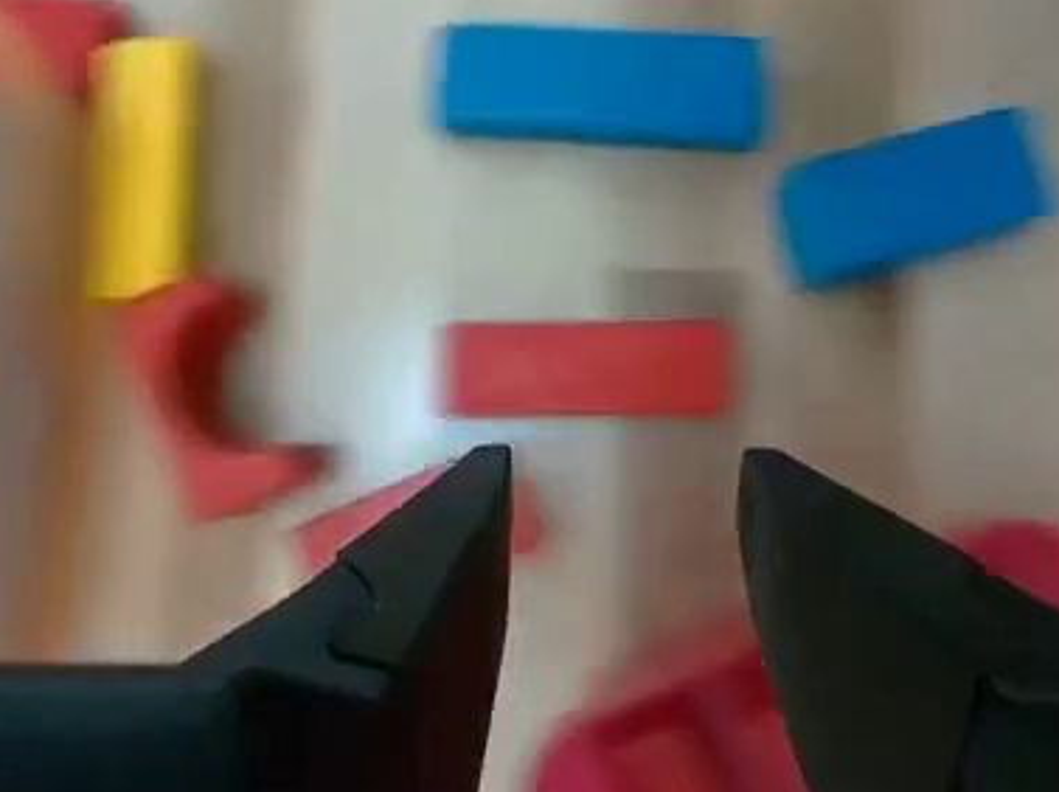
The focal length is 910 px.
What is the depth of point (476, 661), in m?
0.079
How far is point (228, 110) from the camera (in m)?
0.268
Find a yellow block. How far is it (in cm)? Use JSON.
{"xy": [147, 68], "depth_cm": 25.5}
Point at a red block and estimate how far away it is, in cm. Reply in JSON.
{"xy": [596, 369], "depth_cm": 23.8}
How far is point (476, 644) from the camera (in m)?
0.079
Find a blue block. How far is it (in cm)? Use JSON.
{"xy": [571, 82], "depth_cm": 24.7}
